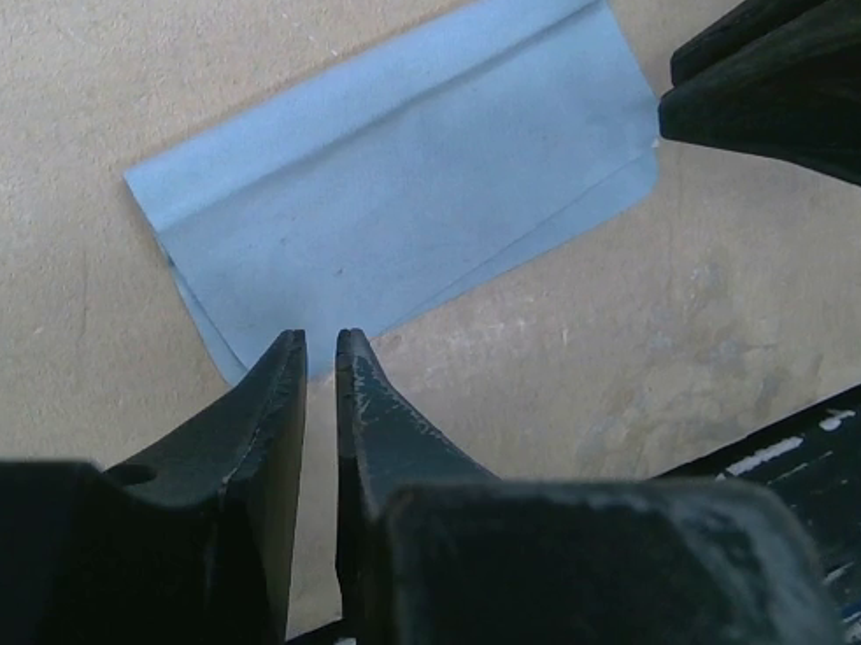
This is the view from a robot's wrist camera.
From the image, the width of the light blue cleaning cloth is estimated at 2.6 inches.
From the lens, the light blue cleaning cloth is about 7.0 inches away.
